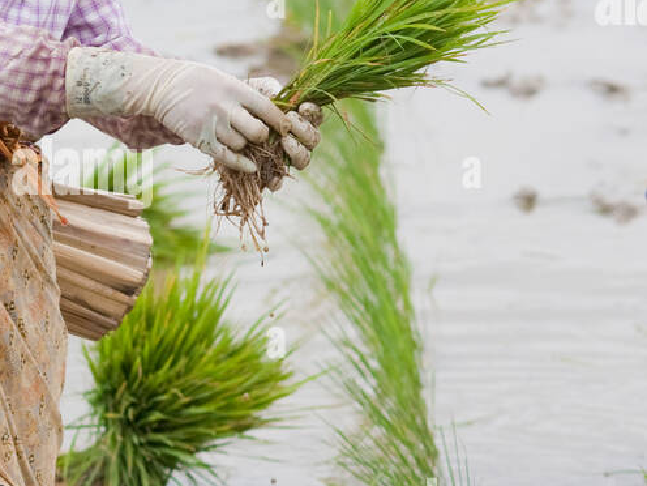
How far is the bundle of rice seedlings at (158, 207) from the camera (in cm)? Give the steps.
Opposite edges: (104, 150), (203, 264)
Physical span ~ 28.7 cm
Span in the image = sqrt((203 - 104)**2 + (264 - 150)**2) = 151 px
Focal length ~ 5100 px
Distance = focal length * physical span / span in the image = 5100 * 28.7 / 151 = 969.3 cm
